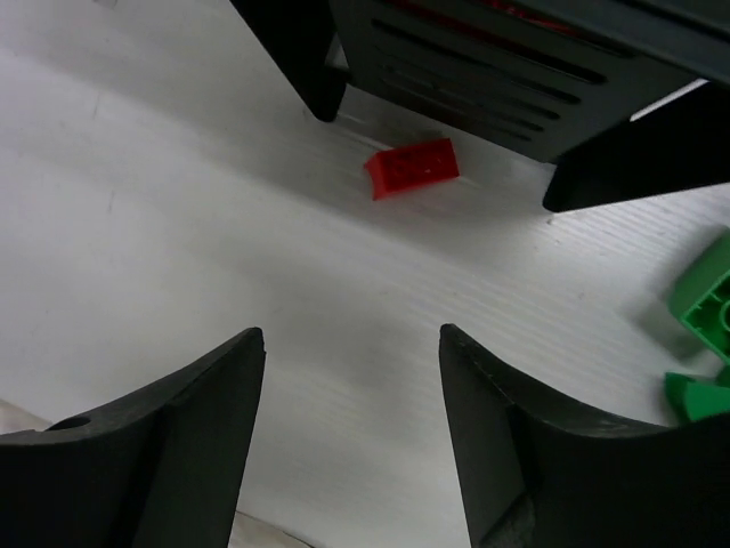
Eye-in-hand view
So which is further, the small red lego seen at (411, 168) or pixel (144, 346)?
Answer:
Pixel (144, 346).
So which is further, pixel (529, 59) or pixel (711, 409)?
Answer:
Pixel (711, 409).
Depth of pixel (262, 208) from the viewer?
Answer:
194 millimeters.
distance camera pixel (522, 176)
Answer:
184 millimeters.
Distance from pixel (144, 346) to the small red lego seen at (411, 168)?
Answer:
142 millimeters.
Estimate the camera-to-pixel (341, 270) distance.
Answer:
193 millimeters.
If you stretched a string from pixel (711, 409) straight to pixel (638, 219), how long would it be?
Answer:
77 millimeters.
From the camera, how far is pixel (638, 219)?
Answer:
181 millimeters.
